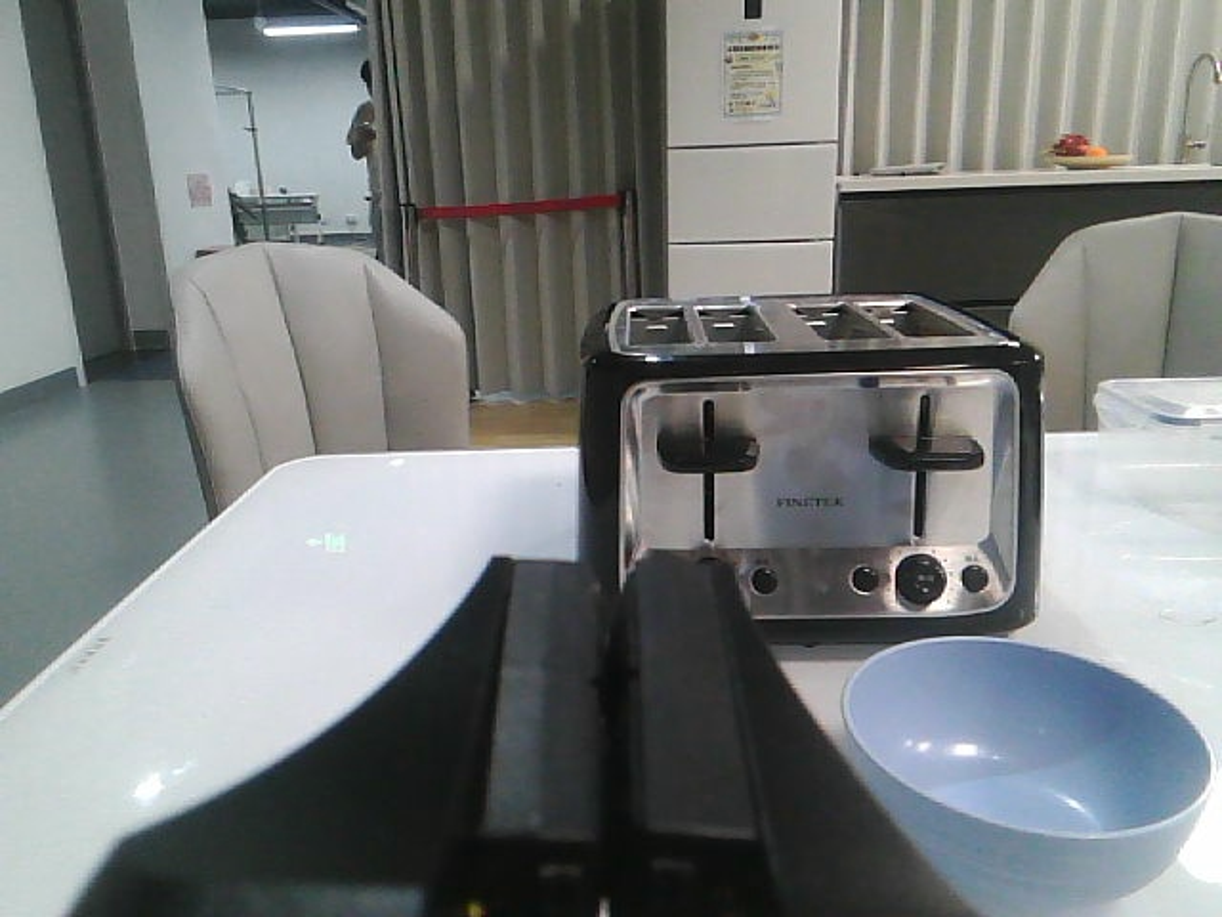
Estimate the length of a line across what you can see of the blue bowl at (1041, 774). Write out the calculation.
True size: about 12.9 cm
Opposite edges: (924, 641), (1143, 883)
Size in pixels = sqrt((1143 - 924)^2 + (883 - 641)^2) = 326 px
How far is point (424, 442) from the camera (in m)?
1.708
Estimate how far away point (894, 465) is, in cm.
49.0
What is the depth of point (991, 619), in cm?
51.8
